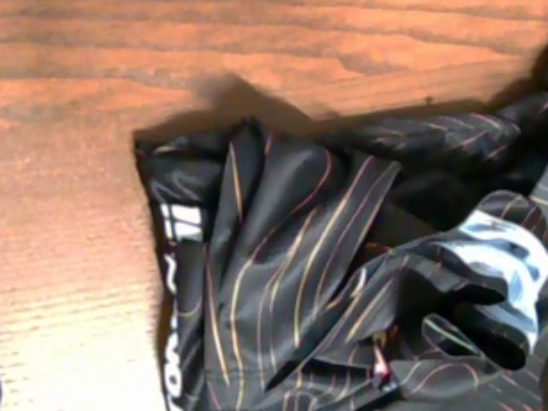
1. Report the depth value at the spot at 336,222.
0.254 metres
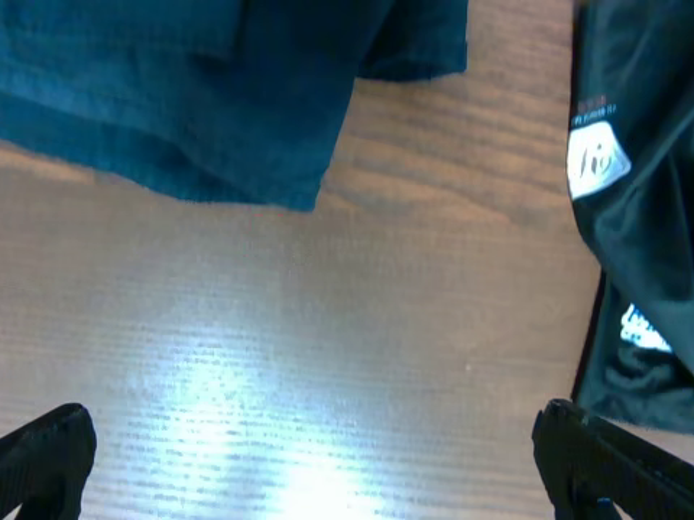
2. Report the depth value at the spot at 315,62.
0.201 metres
